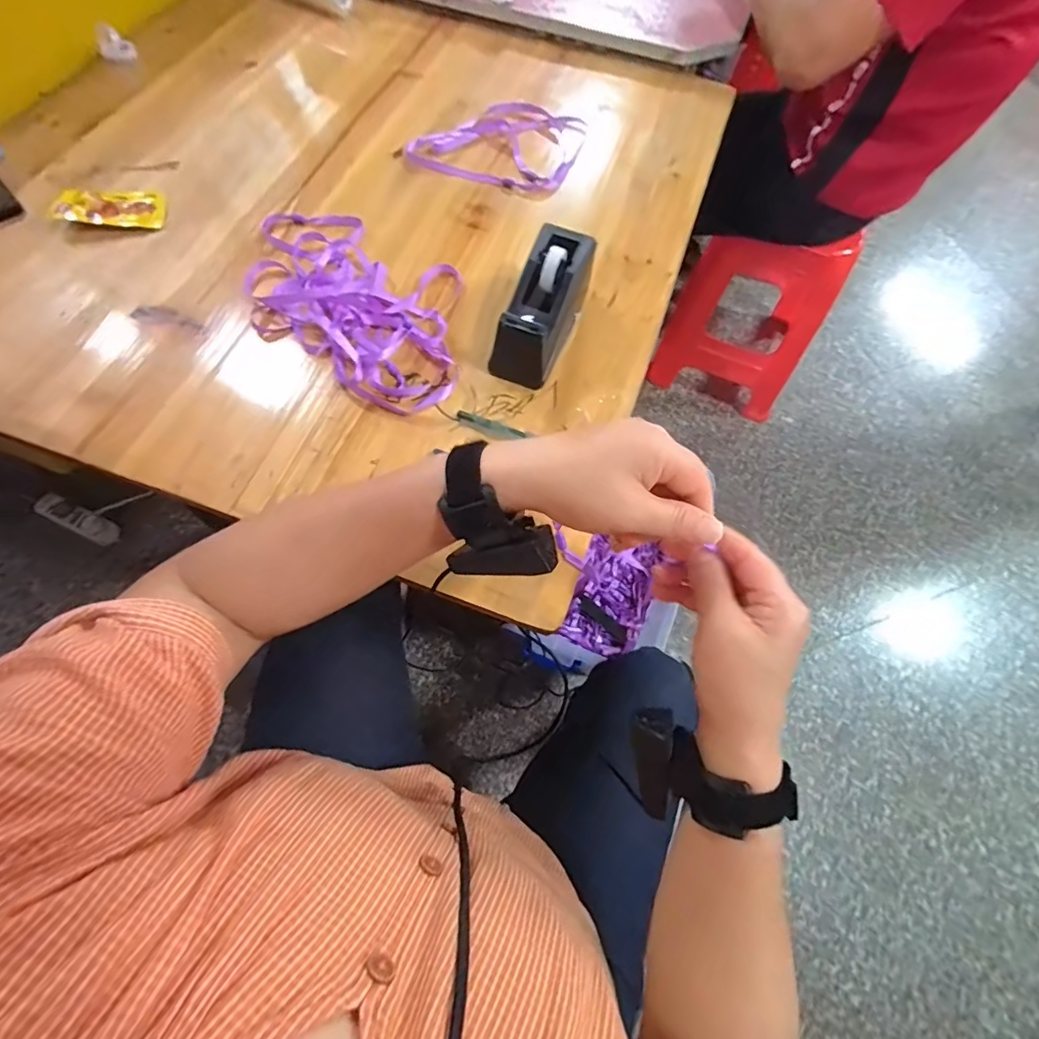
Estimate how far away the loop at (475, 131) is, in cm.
65.6
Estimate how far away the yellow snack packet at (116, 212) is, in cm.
55.9
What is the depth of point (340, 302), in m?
0.511
